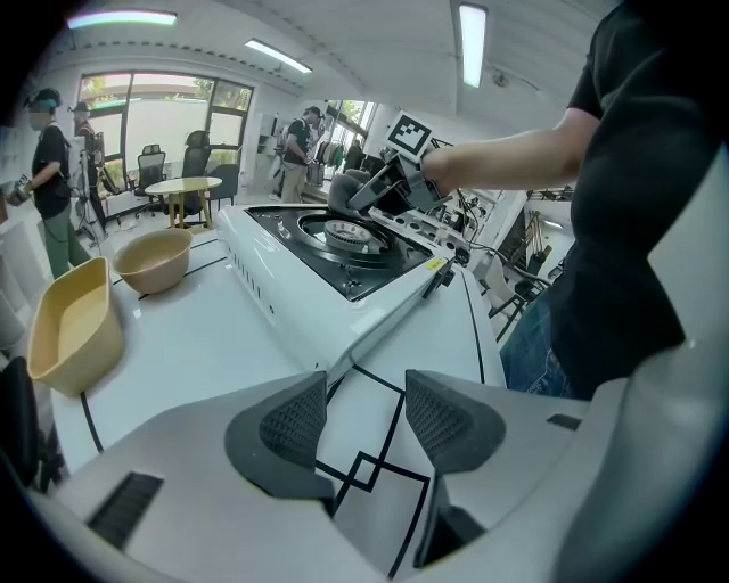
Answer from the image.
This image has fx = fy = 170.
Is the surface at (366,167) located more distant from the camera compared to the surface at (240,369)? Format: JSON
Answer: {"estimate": true}
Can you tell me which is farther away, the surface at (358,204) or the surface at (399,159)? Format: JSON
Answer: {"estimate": "surface at (358,204)"}
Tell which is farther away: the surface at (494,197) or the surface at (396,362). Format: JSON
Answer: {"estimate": "surface at (494,197)"}
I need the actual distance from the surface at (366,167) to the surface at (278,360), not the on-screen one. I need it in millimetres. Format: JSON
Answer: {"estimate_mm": 2828}
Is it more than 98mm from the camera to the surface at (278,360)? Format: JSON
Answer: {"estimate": true}
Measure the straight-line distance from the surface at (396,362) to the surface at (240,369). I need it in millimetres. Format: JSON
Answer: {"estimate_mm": 187}
